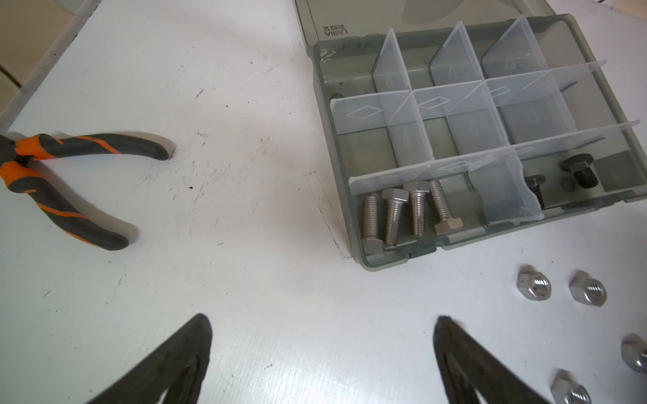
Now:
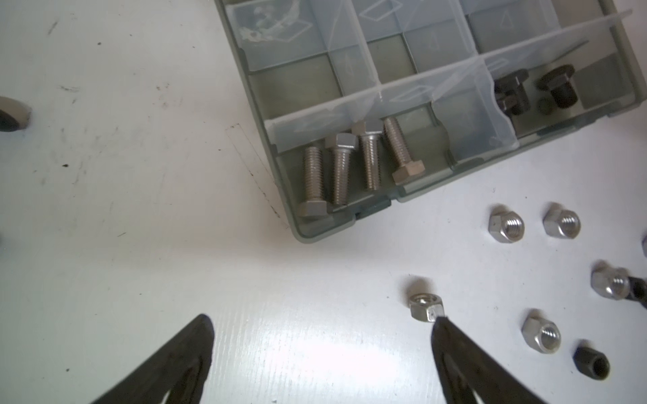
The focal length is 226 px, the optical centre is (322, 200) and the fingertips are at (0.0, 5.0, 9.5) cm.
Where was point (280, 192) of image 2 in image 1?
[350, 229]
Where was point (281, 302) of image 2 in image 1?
[334, 321]
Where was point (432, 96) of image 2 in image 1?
[470, 167]
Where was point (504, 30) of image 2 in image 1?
[531, 123]
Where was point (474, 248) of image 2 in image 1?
[504, 301]
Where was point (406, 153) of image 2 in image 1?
[447, 210]
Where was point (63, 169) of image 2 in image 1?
[189, 190]
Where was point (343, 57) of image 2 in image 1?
[402, 133]
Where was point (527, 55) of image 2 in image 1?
[551, 144]
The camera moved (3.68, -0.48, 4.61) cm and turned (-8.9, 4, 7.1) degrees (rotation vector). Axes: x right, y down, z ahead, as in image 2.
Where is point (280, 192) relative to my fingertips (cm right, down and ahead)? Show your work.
In image 1: (350, 229)
Lens distortion: small
With the camera's turn undone = (350, 229) rotated by (8.9, -4, -7.1) degrees = (335, 191)
Shift in x = 335 - 280 = 55 px
Pixels from centre = 335 - 322 = 13 px
Depth = (focal length × move right - pixels from centre × move ahead) / shift = (226 × 3.68 - 13 × 4.61) / 55 = (831.68 - 59.93) / 55 = 771.75 / 55 = 14.0 cm
Right of the camera = (x - centre x) × depth / focal length = (280 - 322) × 14.0 / 226 = -2.6 cm
Down from the camera = (y - centre y) × depth / focal length = (192 - 200) × 14.0 / 226 = -0.5 cm
Offset = (right, down, depth) - fingertips = (-2.6, -0.5, 14.0) - (0.0, 5.0, 9.5) = (-2.6, -5.5, 4.5) cm
Is that point where the fingertips would close? no
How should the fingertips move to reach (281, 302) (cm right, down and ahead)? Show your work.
In image 1: (334, 321)
Lens distortion: small
With the camera's turn undone = (334, 321) rotated by (8.9, -4, -7.1) degrees = (330, 278)
Shift in x = 330 - 281 = 49 px
Pixels from centre = 330 - 322 = 8 px
Depth = (focal length × move right - pixels from centre × move ahead) / shift = (226 × 3.68 - 8 × 4.61) / 49 = (831.68 - 36.88) / 49 = 794.8 / 49 = 16.2 cm
Right of the camera ≈ -3.0 cm
Down from the camera ≈ 6.8 cm
Offset = (right, down, depth) - fingertips = (-3.0, 6.8, 16.2) - (0.0, 5.0, 9.5) = (-3.0, 1.8, 6.7) cm
Is that point where the fingertips would close? no
